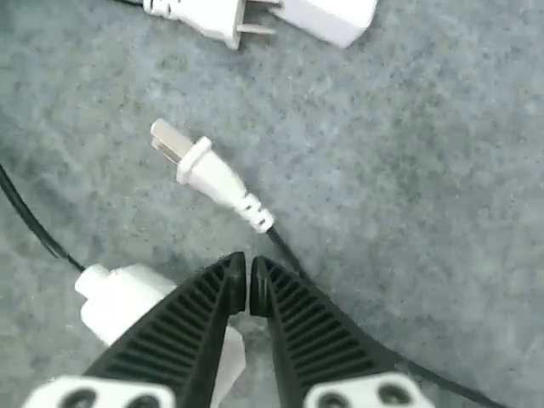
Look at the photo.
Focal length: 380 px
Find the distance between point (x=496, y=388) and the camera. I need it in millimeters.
163
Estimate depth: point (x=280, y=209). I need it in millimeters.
155
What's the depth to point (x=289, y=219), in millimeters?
155
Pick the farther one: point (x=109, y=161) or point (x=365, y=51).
point (x=365, y=51)
